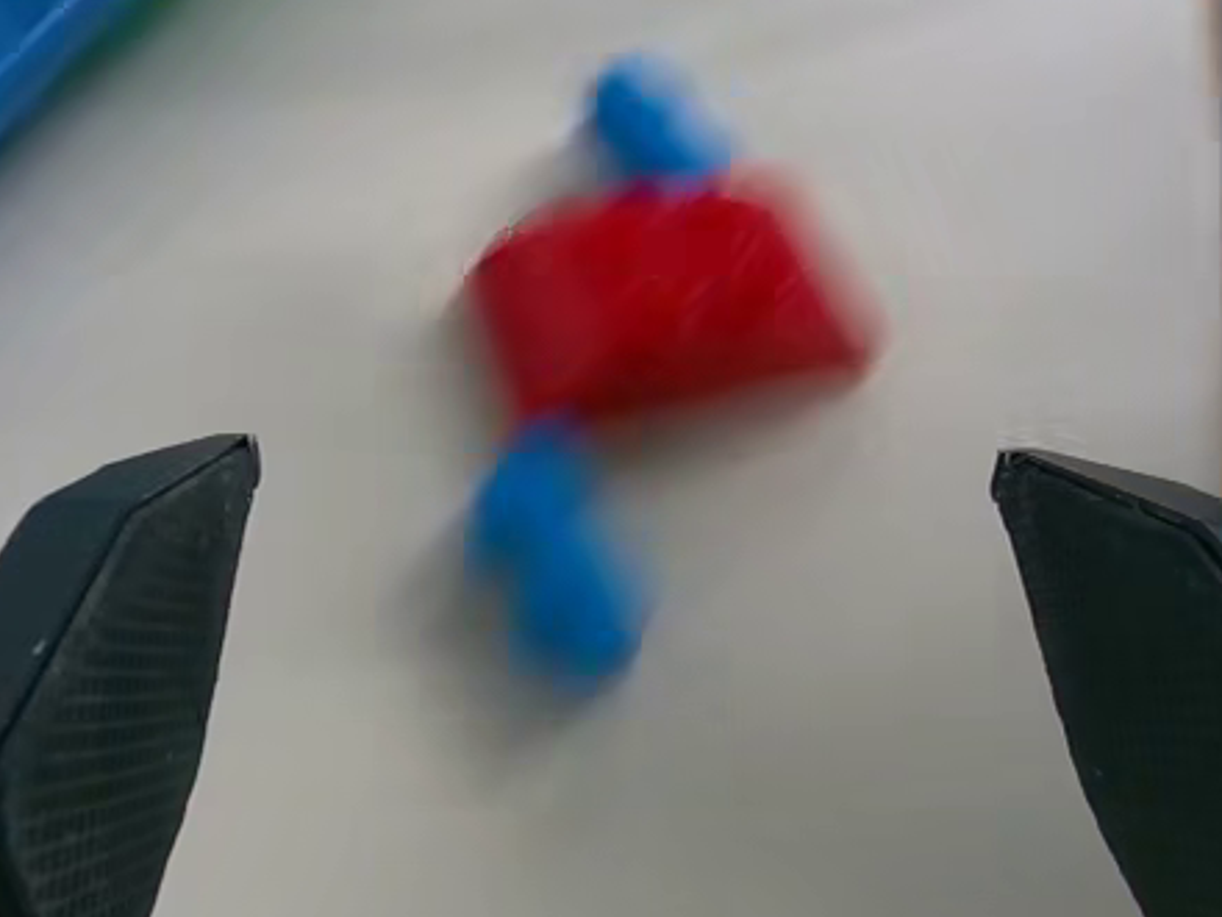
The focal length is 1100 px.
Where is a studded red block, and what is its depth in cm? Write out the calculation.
Position in the image: (642, 298)
Edges: (483, 328), (815, 272)
Size in the image = √((815 - 483)² + (328 - 272)²) = 337 px
True size ≈ 5.3 cm
Depth = focal length × true size / size in the image = 1100 × 5.3 / 337 = 17.3 cm
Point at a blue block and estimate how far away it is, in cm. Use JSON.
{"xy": [648, 123], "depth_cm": 19.6}
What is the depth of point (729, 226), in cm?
17.5
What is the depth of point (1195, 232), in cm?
20.0
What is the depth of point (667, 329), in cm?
16.5
